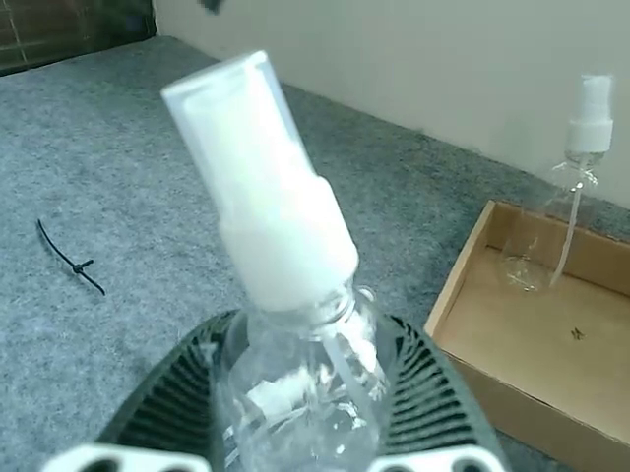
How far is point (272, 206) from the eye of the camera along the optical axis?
0.243ft

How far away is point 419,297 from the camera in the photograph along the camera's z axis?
1.011ft

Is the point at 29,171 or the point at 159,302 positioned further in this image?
the point at 29,171

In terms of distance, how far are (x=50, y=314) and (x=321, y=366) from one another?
25.5 cm

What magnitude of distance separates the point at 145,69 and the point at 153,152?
22.5 cm

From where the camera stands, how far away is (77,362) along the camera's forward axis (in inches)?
10.10

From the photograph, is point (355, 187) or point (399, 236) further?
point (355, 187)

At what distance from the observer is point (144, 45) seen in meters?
0.661

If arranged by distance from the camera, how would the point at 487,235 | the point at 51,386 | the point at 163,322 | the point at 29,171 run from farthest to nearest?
the point at 29,171 → the point at 487,235 → the point at 163,322 → the point at 51,386

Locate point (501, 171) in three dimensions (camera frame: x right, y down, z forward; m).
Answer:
(0.174, -0.064, 0.440)

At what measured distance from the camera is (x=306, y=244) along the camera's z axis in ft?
0.254

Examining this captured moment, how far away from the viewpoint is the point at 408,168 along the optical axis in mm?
436

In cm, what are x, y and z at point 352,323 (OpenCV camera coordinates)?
(0.6, 1.9, 9.6)

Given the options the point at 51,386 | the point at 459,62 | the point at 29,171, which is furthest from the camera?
the point at 459,62

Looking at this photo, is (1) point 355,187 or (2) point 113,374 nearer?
(2) point 113,374

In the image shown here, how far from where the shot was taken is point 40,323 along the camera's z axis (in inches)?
10.88

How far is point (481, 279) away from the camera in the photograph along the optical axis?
32.4cm

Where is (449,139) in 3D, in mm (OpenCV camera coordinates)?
(135, -106, 484)

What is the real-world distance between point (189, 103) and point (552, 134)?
16.82 inches

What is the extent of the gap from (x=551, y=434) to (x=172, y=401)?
7.87 inches

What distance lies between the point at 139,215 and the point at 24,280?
0.092 m

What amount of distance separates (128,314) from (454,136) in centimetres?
36.4

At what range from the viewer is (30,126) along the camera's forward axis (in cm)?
46.4
